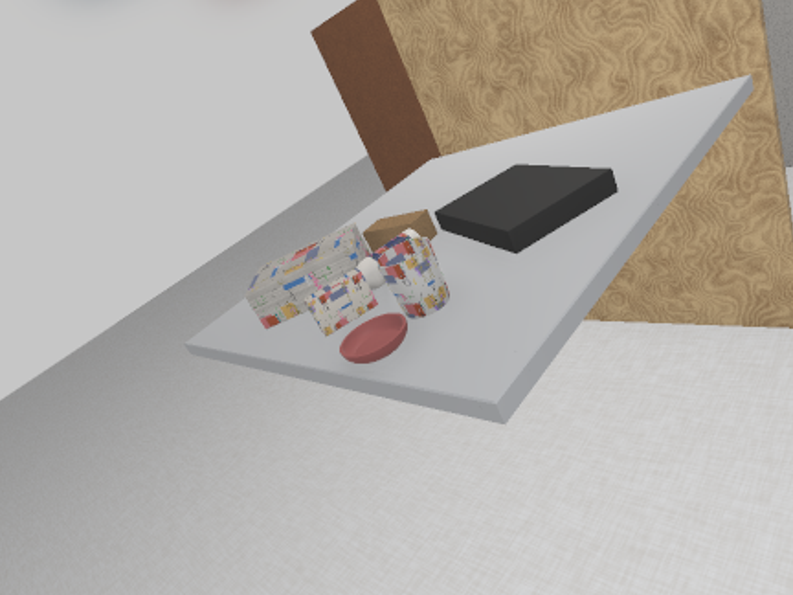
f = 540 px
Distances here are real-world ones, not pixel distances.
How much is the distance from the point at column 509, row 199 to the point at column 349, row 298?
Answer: Approximately 295 mm.
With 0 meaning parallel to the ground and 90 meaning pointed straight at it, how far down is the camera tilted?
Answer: Approximately 22 degrees.
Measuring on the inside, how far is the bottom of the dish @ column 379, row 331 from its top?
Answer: Approximately 18 mm.
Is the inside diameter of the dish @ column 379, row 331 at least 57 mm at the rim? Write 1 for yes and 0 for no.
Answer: 1
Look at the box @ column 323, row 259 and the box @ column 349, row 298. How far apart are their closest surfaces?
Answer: Approximately 80 mm.
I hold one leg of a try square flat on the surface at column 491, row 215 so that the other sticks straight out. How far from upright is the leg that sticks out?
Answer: Approximately 1 degree.
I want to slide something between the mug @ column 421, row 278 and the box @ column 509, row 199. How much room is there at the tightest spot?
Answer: Approximately 98 mm.
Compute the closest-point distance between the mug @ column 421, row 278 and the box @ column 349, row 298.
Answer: Approximately 64 mm.
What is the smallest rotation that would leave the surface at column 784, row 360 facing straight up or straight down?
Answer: Approximately 0 degrees.
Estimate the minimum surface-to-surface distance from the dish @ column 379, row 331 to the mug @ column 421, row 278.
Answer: Approximately 13 mm.
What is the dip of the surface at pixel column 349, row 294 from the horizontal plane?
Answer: Approximately 90 degrees.
